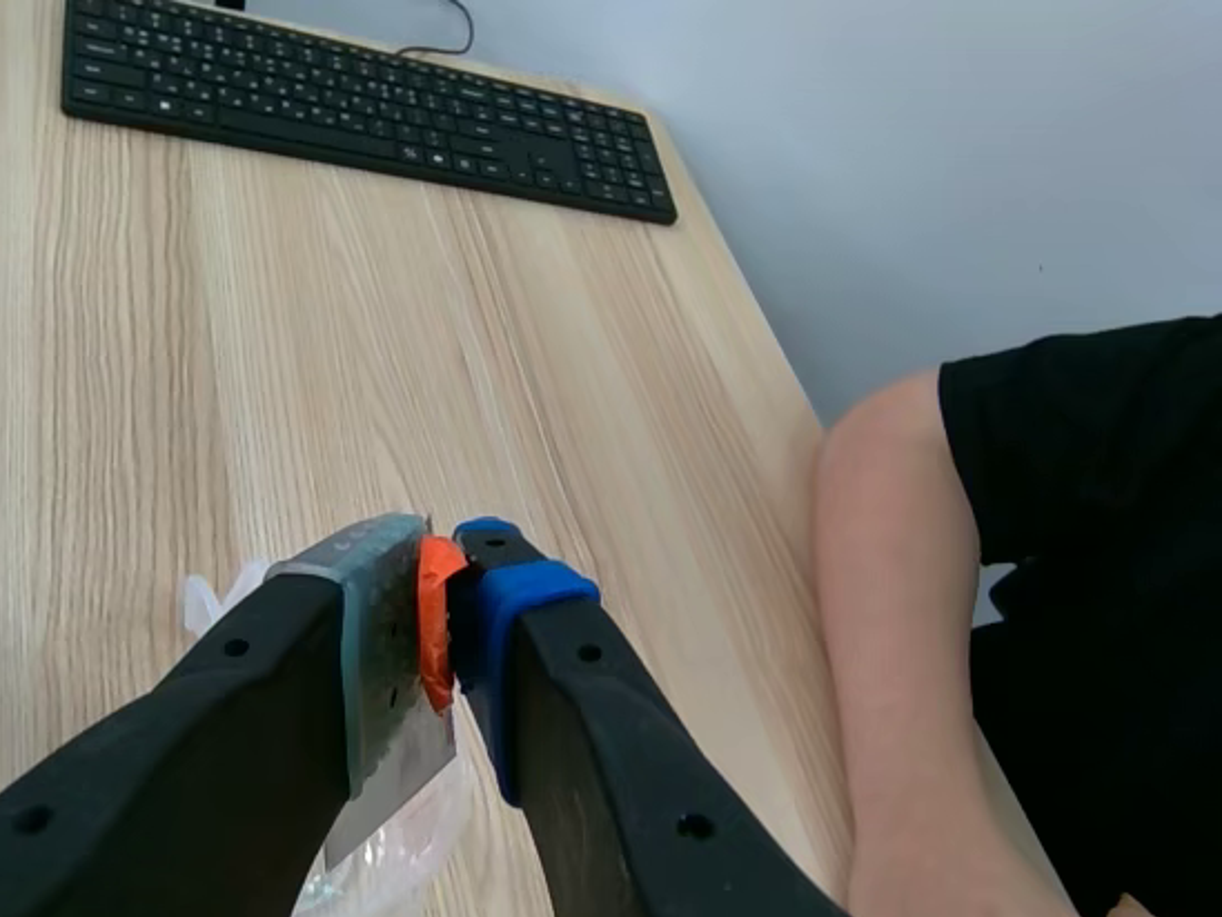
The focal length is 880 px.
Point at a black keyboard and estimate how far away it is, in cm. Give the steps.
Location: (352, 101)
Endpoints: (63, 48), (657, 156)
Span in the image = √((657 − 63)² + (156 − 48)²) = 604 px
True span ≈ 40.7 cm
Distance = focal length × true span / span in the image = 880 × 40.7 / 604 = 59.3 cm
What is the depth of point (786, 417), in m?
0.579
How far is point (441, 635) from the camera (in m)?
0.122
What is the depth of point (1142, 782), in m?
0.448
